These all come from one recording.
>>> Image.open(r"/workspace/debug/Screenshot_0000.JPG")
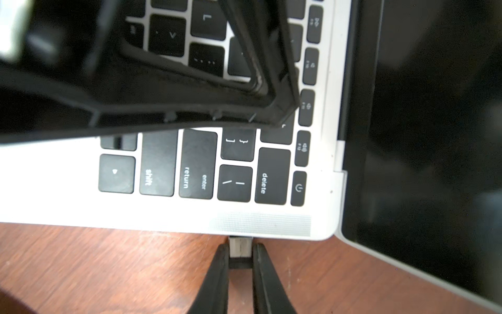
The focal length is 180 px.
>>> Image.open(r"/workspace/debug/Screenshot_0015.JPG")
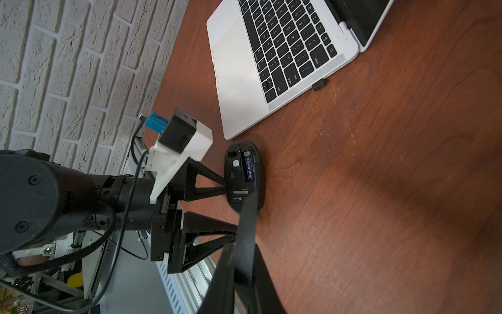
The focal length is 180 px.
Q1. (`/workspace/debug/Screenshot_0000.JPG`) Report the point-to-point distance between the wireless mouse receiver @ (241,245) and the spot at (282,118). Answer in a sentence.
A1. distance from the wireless mouse receiver @ (241,245) to the spot at (282,118) is roughly 2.5 inches

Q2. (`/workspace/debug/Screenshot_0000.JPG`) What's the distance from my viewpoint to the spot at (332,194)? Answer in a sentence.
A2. In camera coordinates, the spot at (332,194) has a depth of 3.8 inches.

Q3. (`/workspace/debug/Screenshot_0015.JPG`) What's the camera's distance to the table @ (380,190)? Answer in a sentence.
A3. The camera is separated from the table @ (380,190) by 6.6 inches.

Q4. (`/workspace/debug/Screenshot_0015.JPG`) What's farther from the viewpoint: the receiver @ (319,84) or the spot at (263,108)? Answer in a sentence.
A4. Between the receiver @ (319,84) and the spot at (263,108), the object deeper in the scene is the spot at (263,108).

